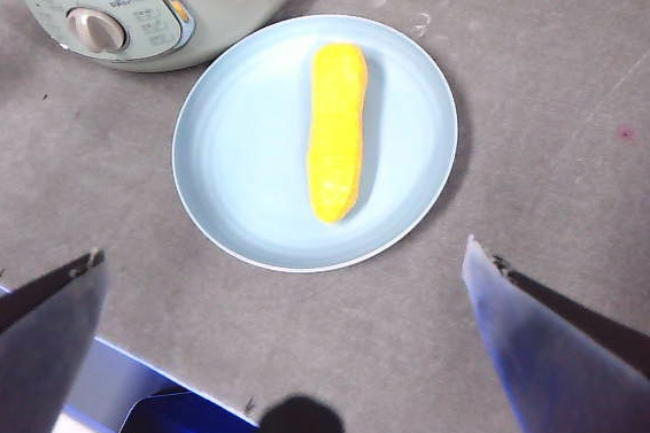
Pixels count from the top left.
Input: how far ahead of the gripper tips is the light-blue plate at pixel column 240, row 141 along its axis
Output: Approx. 0.255 m.
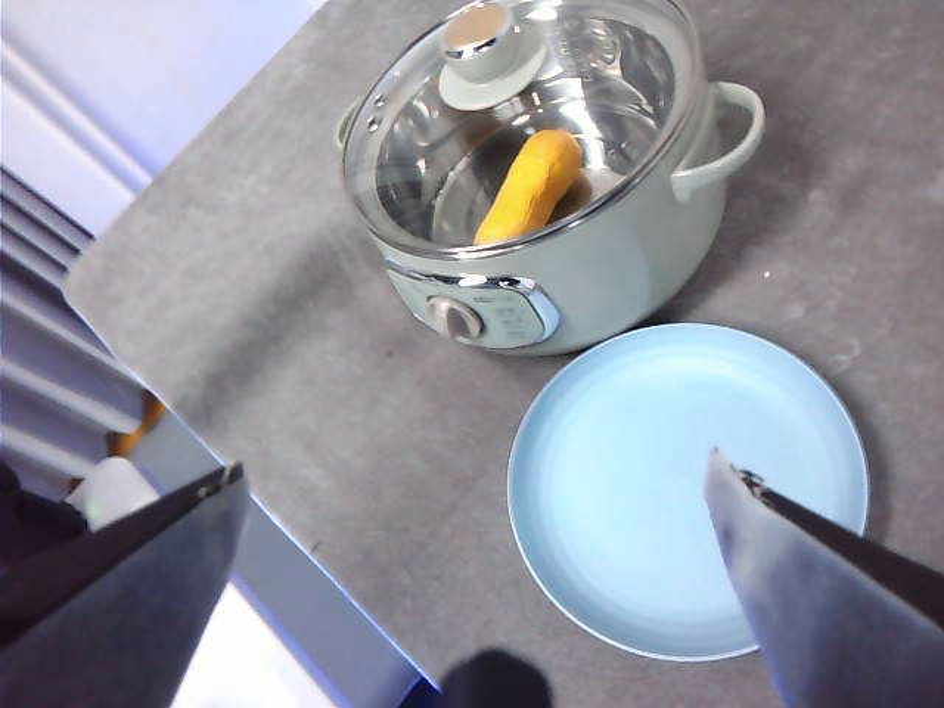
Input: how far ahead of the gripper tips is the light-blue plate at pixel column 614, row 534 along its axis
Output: Approx. 0.218 m.
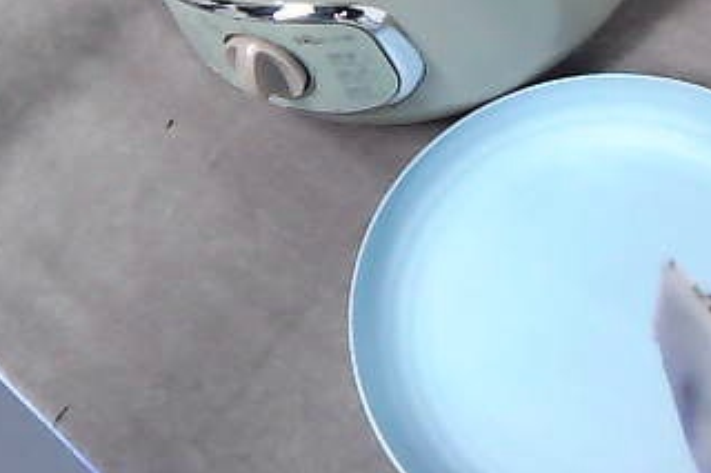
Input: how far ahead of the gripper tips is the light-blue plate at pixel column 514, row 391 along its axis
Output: Approx. 0.218 m.
